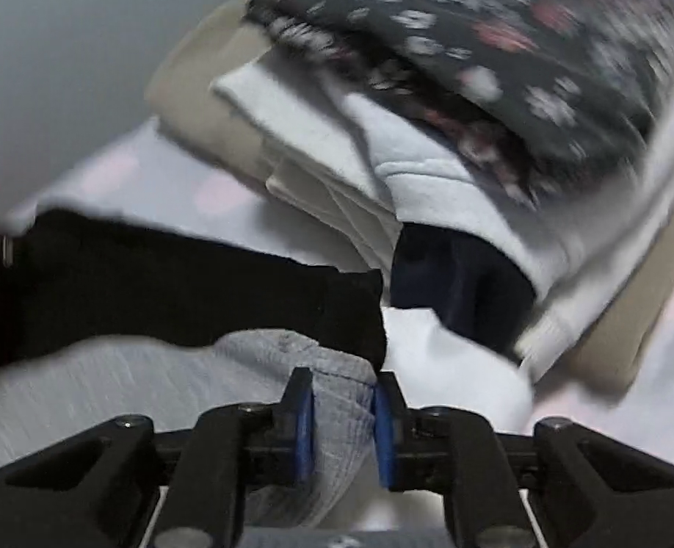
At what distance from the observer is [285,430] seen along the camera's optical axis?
97 millimetres

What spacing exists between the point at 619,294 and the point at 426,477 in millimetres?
175

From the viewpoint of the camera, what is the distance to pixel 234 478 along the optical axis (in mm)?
73

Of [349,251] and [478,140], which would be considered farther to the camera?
[349,251]

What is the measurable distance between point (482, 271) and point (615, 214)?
59 mm

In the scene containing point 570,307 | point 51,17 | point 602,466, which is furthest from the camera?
point 51,17

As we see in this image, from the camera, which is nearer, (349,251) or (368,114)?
(368,114)

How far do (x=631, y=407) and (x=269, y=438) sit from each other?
0.229 metres

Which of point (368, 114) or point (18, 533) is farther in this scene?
point (368, 114)

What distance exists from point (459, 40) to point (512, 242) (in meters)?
0.094

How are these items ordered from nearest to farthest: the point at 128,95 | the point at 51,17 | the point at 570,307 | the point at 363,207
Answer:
the point at 570,307 < the point at 363,207 < the point at 51,17 < the point at 128,95

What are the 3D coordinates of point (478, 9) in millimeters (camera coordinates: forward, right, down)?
(242, 70, -130)

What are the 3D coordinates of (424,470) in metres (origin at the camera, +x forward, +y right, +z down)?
(0.090, 0.015, 0.034)

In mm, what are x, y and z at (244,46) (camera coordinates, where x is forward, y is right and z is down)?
(523, -96, -232)

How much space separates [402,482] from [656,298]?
196 mm

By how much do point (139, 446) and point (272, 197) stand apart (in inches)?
15.08

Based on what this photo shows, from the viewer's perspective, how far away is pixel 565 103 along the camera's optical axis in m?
0.183

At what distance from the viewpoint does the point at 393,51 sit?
0.784 feet

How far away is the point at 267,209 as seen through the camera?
0.445 m

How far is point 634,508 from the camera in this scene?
0.191 ft

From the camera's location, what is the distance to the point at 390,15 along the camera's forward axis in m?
0.245

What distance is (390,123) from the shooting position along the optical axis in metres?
0.246

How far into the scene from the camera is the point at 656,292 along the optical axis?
226mm
